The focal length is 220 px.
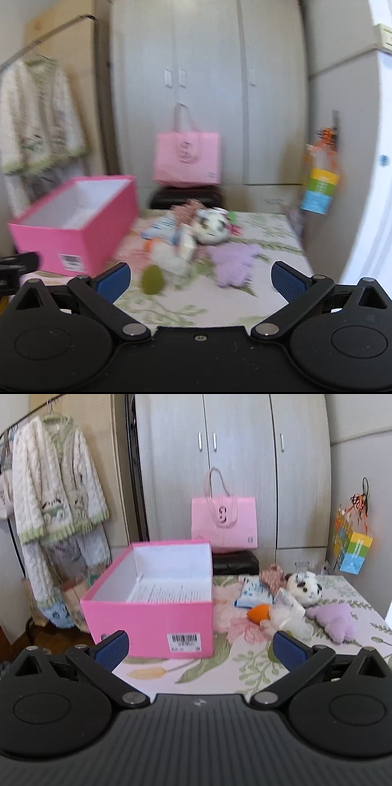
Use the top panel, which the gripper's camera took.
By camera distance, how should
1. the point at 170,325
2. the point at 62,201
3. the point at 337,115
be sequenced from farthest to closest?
the point at 337,115 > the point at 62,201 > the point at 170,325

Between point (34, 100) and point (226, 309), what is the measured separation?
1255 mm

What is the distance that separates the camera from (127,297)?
331mm

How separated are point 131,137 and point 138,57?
0.452 metres

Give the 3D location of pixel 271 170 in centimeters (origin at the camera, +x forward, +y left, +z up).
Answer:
(121.2, -42.5, 14.6)

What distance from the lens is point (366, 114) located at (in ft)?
1.749

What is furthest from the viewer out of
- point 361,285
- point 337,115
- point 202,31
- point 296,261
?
point 202,31

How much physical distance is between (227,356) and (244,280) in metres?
0.345

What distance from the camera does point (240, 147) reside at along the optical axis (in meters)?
1.176

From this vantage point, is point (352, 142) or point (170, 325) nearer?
point (170, 325)

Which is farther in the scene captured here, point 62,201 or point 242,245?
point 62,201

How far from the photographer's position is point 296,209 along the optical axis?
1203 millimetres

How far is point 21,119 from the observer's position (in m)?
0.825

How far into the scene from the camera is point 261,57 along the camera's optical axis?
38.72 inches

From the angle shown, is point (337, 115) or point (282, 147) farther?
point (282, 147)

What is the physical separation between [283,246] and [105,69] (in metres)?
1.473

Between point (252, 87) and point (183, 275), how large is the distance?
1025 millimetres

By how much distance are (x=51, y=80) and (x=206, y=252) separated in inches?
49.79

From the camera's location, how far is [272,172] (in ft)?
3.993

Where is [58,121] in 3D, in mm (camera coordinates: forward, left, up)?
(1081, 796, 448)

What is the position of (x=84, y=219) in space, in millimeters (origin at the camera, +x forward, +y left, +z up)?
(587, 321, -64)

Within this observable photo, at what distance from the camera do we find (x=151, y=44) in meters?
0.985

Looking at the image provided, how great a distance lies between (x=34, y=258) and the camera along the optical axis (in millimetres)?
159
